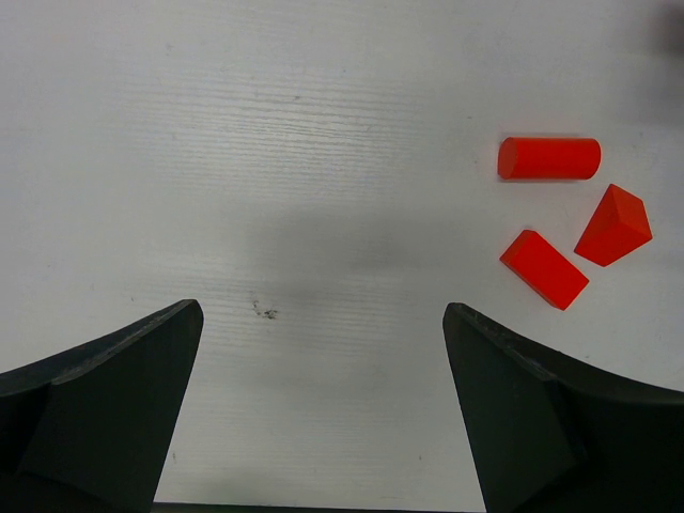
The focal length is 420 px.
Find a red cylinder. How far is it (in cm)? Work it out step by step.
Position in the image: (548, 158)
Opposite edges: (549, 137), (549, 180)
Size in pixels = 180 - 137 = 43 px
Real size: about 2.4 cm
Distance = focal length * real size / size in pixels = 420 * 2.4 / 43 = 23.4 cm
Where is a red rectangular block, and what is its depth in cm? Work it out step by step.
Position in the image: (544, 268)
Opposite edges: (513, 241), (575, 296)
Size in pixels = sqrt((575 - 513)^2 + (296 - 241)^2) = 83 px
Real size: about 5.2 cm
Distance = focal length * real size / size in pixels = 420 * 5.2 / 83 = 26.3 cm
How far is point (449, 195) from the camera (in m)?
0.254
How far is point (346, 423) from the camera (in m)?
0.276
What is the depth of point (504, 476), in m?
0.097
